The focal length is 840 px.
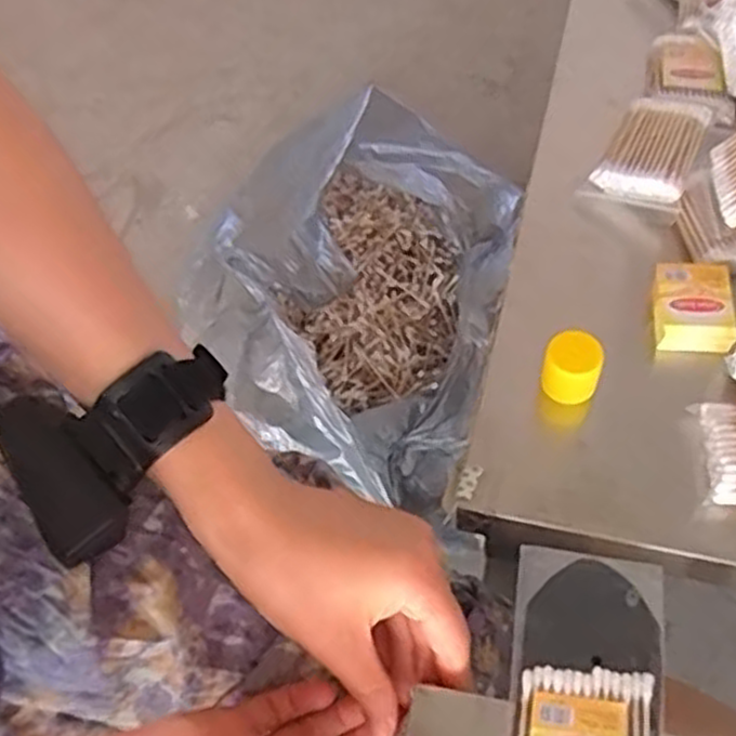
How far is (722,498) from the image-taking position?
1.306 ft

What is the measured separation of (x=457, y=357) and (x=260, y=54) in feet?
2.509

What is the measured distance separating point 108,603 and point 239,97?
1.080 meters

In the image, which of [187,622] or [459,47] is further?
[459,47]

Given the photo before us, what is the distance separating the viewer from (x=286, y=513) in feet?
1.156

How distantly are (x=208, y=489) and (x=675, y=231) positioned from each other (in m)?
0.319

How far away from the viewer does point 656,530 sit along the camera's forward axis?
1.308ft

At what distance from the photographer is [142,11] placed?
4.898 ft

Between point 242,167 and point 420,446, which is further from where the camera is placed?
point 242,167

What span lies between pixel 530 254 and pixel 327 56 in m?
0.971

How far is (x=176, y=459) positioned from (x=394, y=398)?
0.552 m

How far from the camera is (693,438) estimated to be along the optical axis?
43.3cm

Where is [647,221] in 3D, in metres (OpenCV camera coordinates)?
(0.175, -0.092, 0.513)

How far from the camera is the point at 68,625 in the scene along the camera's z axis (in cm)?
35.3

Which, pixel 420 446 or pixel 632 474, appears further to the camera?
pixel 420 446

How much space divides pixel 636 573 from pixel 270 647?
0.177 metres

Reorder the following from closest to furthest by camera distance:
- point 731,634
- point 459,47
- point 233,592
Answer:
point 233,592 → point 731,634 → point 459,47

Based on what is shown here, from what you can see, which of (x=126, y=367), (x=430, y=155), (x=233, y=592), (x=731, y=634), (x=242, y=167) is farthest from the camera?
(x=242, y=167)

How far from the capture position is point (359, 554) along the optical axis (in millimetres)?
342

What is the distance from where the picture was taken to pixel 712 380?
0.457 m

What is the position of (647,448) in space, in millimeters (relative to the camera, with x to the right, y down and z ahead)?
(149, 43, 435)

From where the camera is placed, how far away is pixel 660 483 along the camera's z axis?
16.52 inches

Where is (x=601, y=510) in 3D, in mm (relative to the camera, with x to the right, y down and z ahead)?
(116, 71, 407)
